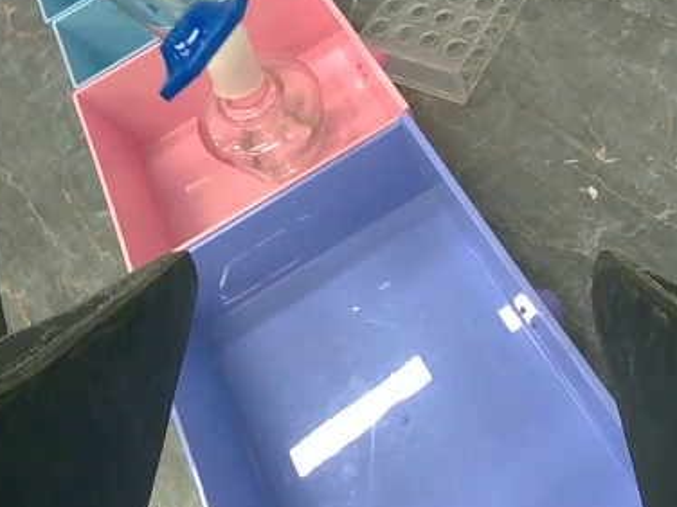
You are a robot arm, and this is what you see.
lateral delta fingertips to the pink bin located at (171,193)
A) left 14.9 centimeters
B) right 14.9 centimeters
A)
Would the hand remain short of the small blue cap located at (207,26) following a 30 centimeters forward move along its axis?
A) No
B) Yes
A)
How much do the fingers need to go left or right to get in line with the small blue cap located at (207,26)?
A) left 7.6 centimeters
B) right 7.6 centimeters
A)
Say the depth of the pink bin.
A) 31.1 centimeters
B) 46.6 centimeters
B)
